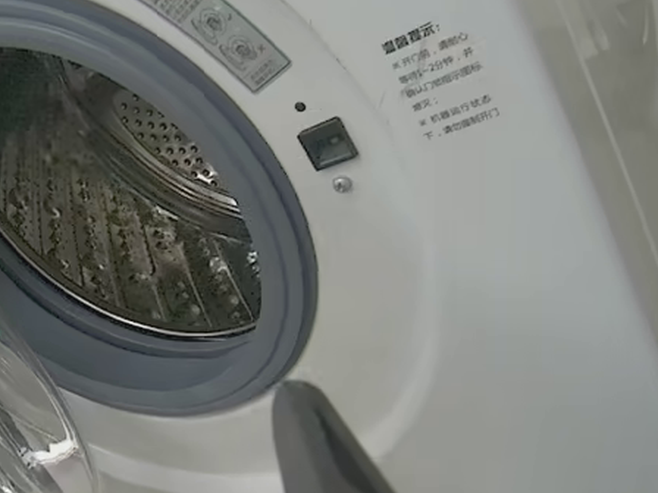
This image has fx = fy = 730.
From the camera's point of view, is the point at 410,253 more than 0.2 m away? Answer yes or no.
Yes.
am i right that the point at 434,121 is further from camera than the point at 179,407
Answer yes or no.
No.
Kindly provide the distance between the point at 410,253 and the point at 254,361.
0.143 m.
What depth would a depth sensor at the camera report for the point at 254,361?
0.468 m.
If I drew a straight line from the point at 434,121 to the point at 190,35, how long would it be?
0.112 m.
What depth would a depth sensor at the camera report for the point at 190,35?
0.330 m.
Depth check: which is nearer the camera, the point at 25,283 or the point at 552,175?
The point at 552,175.
